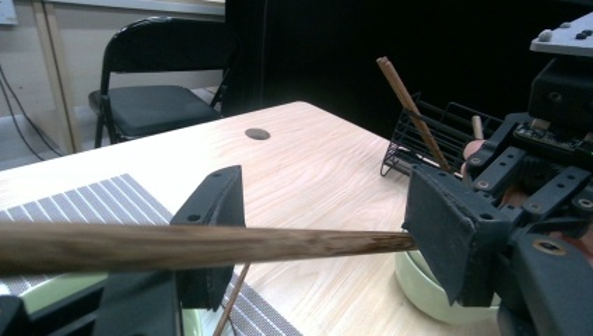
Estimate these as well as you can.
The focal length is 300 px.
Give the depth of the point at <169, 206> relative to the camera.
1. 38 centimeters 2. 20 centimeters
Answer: 1
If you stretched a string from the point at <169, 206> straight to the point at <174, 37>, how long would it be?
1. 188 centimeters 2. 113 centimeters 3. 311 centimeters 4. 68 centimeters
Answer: 4
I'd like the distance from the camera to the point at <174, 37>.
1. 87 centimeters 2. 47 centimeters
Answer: 1
